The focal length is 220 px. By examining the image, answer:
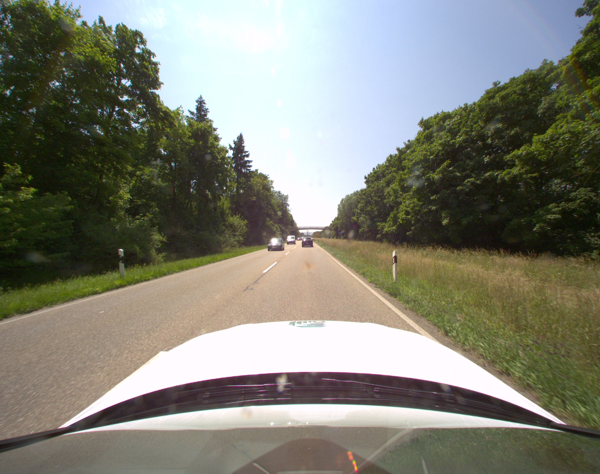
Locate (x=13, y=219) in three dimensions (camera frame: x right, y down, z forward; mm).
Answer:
(-9946, -526, 7681)

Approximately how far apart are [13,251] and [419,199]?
29288 mm

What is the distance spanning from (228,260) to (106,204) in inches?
376

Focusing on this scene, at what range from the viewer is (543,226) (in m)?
13.5

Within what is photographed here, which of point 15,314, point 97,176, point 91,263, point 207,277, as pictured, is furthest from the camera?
point 97,176

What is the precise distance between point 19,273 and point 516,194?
1048 inches

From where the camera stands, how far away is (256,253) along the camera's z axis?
21.7 metres

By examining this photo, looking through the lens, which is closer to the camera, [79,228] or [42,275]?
[42,275]

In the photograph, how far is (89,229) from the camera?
10888mm

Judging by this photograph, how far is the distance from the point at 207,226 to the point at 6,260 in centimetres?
2187

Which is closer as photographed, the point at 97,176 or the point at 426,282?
the point at 426,282

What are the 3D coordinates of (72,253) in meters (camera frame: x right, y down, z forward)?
(-11.14, 0.84, 10.79)

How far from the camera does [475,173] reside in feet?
59.1

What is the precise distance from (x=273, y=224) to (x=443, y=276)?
6355 cm

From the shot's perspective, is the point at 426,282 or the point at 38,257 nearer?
the point at 426,282

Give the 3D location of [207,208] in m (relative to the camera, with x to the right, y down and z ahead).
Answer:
(-13.72, -3.77, 31.95)

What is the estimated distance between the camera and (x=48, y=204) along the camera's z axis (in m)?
8.42

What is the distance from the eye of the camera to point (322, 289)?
6.51 metres

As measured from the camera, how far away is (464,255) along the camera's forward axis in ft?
48.7

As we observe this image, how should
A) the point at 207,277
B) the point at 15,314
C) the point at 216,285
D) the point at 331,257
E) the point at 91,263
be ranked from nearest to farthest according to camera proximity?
1. the point at 15,314
2. the point at 216,285
3. the point at 207,277
4. the point at 91,263
5. the point at 331,257

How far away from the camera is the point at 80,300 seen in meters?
5.63

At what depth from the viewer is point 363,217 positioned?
152 feet

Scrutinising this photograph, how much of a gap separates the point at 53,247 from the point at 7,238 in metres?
2.69
